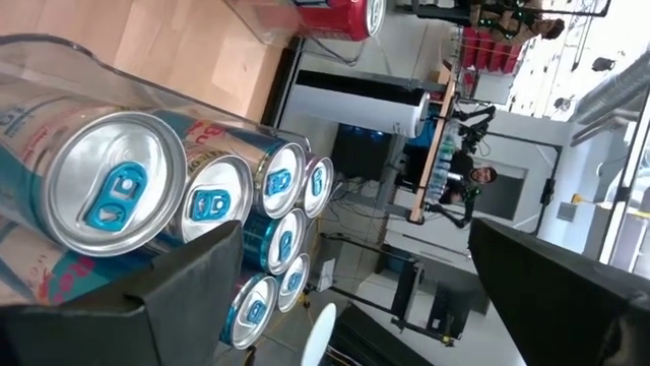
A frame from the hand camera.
Q: Assess if the spot at pixel 491,204 is at a larger distance from the camera than the spot at pixel 64,33. Write 1 for yes and 0 for no.
A: 1
Q: Farther one, the spot at pixel 188,198 or the spot at pixel 271,250? Reply in plain English.
A: The spot at pixel 271,250 is further.
Q: camera-to-spot at pixel 516,198 minus camera-to-spot at pixel 353,105, in cm? Reply in plain English.
A: Estimated 242 centimeters.
